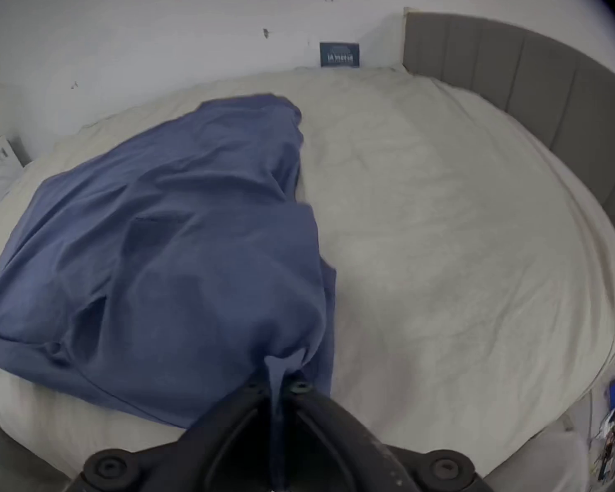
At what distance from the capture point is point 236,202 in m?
0.201

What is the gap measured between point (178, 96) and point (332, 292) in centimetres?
85.8

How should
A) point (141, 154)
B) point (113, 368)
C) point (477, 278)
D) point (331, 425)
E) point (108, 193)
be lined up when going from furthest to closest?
point (141, 154)
point (108, 193)
point (477, 278)
point (113, 368)
point (331, 425)

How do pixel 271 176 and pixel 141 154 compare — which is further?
pixel 141 154

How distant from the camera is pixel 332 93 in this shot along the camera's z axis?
0.447 metres

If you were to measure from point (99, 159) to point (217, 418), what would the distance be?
0.485 meters

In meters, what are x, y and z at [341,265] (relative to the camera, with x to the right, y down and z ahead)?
(0.026, 0.015, 0.181)

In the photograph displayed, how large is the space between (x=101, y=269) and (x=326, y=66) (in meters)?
1.138

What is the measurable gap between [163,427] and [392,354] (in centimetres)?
16.9

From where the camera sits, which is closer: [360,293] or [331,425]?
[331,425]

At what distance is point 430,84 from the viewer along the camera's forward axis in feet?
1.809

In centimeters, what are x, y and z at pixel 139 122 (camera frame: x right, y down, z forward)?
(-43.7, -34.8, 47.0)

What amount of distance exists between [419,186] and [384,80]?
534 mm

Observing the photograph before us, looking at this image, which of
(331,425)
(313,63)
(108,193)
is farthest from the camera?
(313,63)

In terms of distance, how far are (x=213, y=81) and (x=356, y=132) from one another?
35.93 inches

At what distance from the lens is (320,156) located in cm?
27.8

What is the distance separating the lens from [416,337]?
14.6 cm

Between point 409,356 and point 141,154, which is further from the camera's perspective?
point 141,154

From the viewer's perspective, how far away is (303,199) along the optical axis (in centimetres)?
23.0

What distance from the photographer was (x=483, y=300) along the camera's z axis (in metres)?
0.160

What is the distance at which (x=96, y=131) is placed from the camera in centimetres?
54.6

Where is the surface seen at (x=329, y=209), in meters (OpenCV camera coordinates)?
(0.020, -0.034, 0.220)

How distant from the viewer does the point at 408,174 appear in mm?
257
